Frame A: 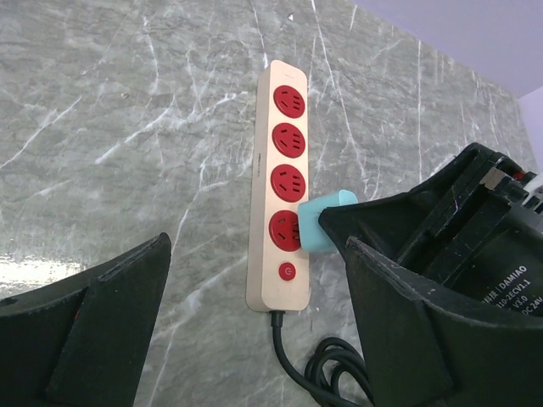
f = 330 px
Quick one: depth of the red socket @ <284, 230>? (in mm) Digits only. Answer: 283
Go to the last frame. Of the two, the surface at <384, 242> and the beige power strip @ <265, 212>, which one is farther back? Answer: beige power strip @ <265, 212>
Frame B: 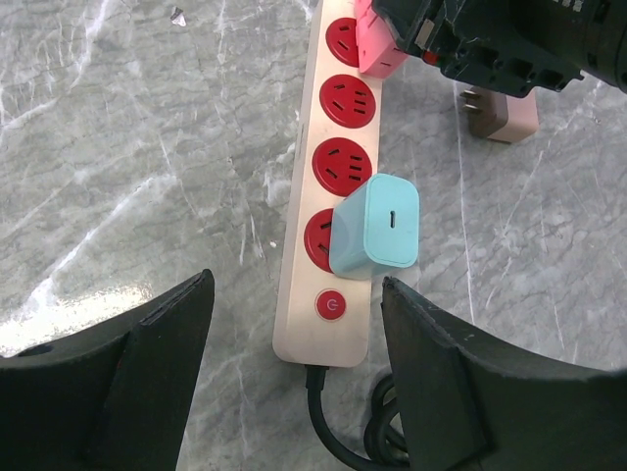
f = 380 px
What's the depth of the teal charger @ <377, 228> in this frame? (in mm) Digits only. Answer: 166
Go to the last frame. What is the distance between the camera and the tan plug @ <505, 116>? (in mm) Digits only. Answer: 278
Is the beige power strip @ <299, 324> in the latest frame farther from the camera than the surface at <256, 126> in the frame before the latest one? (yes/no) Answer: No
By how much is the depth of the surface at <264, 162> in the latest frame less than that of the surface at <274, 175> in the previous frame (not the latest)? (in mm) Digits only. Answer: 54
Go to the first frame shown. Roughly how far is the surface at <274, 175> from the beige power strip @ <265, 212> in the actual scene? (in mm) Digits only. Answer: 36
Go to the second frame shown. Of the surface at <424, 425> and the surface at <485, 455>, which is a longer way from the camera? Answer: surface at <424, 425>
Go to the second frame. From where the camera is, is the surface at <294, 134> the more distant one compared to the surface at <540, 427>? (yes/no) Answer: Yes
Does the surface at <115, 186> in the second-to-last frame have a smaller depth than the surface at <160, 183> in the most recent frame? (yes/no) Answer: No
